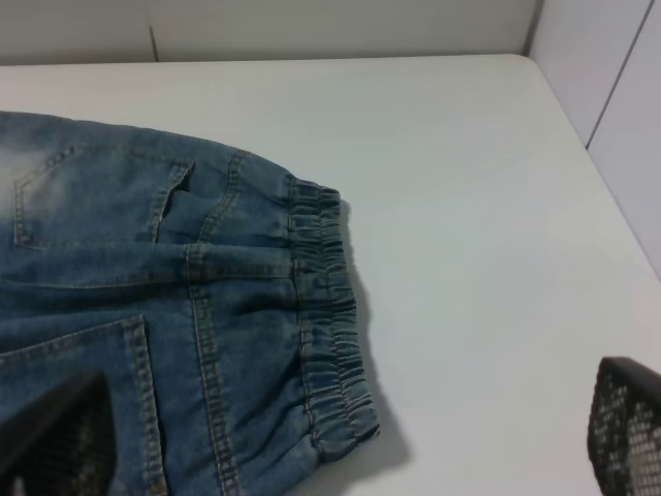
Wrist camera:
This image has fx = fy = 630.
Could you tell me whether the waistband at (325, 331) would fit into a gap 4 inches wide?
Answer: yep
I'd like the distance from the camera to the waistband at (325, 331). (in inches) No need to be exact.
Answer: roughly 17 inches
